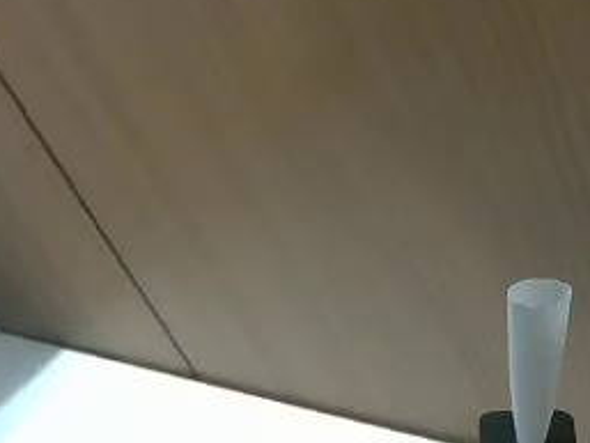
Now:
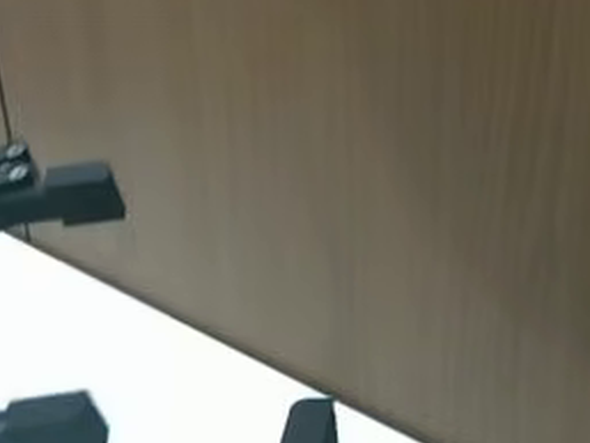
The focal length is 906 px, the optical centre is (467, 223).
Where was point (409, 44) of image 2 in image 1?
[428, 124]
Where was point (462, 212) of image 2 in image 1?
[544, 264]
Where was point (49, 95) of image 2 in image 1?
[156, 254]
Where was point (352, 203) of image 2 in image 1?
[442, 281]
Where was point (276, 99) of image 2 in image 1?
[337, 207]
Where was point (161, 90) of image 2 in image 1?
[241, 226]
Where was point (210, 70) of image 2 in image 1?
[271, 197]
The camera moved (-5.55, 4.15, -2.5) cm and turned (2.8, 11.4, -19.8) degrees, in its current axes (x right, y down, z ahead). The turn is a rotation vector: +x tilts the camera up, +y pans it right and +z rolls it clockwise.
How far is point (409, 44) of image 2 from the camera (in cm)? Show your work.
In image 1: (428, 124)
Lens distortion: small
Without the rotation = (428, 124) rotated by (-2.8, -11.4, 19.8) degrees = (277, 127)
Shift in x = 277 - 409 = -132 px
Pixels from centre = 277 - 467 = -190 px
Depth = (focal length * move right - pixels from centre * move ahead) / shift = (906 * (-5.55) - (-190) * (-2.5)) / (-132) = (-5028.3 - 475) / (-132) = -5503.3 / (-132) = 41.7 cm
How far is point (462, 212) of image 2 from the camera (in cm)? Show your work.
In image 1: (544, 264)
Lens distortion: small
Without the rotation = (544, 264) rotated by (-2.8, -11.4, 19.8) degrees = (340, 301)
Shift in x = 340 - 462 = -122 px
Pixels from centre = 340 - 467 = -127 px
Depth = (focal length * move right - pixels from centre * move ahead) / shift = (906 * (-5.55) - (-127) * (-2.5)) / (-122) = (-5028.3 - 317.5) / (-122) = -5345.8 / (-122) = 43.8 cm
